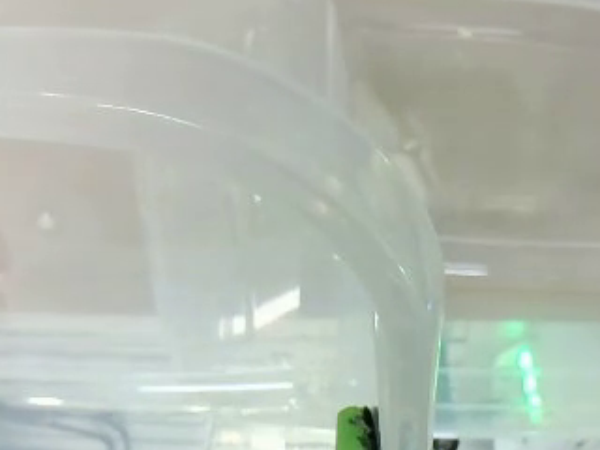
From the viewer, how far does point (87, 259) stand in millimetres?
363

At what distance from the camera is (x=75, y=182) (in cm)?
34.5

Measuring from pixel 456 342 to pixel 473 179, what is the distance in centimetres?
10.5

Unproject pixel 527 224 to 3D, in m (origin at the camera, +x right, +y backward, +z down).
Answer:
(0.123, -0.356, -0.002)

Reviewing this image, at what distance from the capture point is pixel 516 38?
11.87 inches

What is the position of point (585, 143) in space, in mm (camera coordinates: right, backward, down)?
(146, -328, -44)

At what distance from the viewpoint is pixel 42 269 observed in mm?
374

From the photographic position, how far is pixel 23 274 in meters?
0.380

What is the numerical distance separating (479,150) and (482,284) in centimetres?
8.5

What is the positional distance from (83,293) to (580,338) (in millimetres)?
295

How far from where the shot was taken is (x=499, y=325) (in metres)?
0.392

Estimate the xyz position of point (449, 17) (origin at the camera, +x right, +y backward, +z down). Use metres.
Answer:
(0.067, -0.299, -0.097)

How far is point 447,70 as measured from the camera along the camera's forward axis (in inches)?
12.33

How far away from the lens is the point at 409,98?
32.2 centimetres

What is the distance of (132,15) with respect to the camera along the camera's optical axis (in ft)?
1.002
